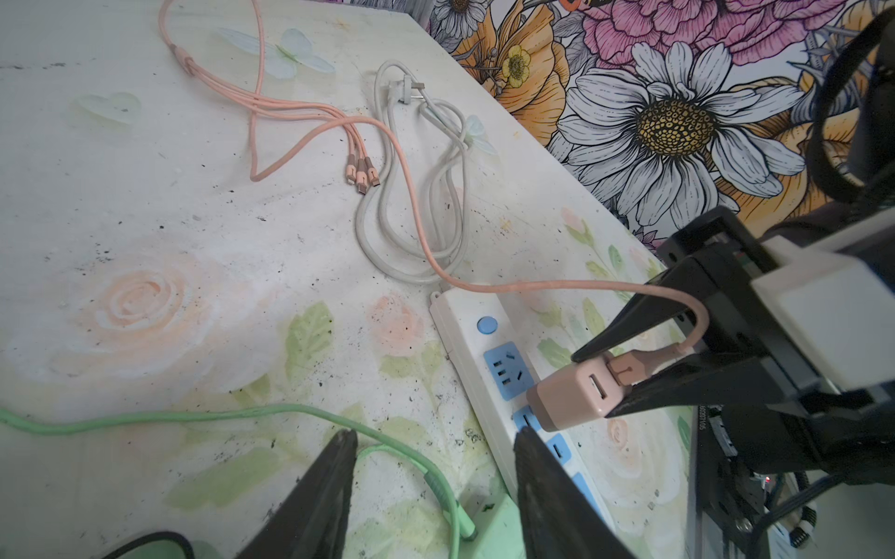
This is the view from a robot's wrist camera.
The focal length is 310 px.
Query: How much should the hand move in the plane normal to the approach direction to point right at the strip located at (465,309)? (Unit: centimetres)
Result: 2.5 centimetres right, 4.6 centimetres down
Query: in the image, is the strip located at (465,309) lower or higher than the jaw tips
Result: Higher
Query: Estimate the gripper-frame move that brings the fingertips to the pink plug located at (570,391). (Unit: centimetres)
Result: 7.7 centimetres right, 4.8 centimetres down, 6.6 centimetres forward
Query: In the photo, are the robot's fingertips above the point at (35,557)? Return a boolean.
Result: True
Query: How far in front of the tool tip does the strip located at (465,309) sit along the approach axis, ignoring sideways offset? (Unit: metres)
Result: 0.142 metres
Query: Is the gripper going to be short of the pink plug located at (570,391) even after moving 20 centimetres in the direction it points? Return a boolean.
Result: False
